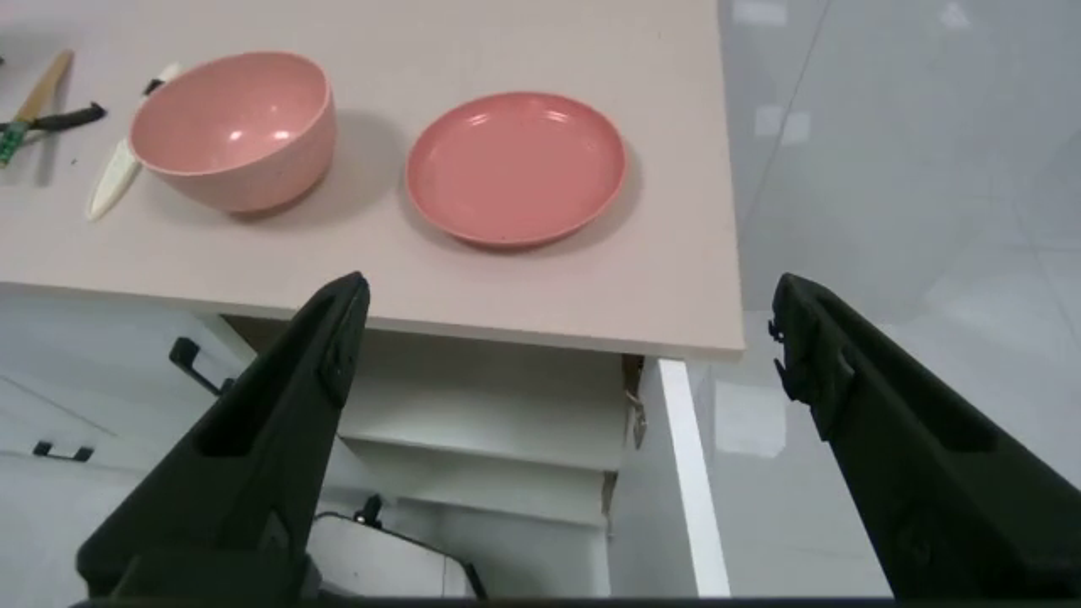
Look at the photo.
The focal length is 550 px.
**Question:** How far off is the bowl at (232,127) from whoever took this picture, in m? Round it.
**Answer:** Its depth is about 0.45 metres.

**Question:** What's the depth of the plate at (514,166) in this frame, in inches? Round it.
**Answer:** The camera is 17 inches from the plate at (514,166).

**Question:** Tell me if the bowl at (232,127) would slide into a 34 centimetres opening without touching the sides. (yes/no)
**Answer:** yes

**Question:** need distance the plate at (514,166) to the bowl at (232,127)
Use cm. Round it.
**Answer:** It comes to 24 centimetres.

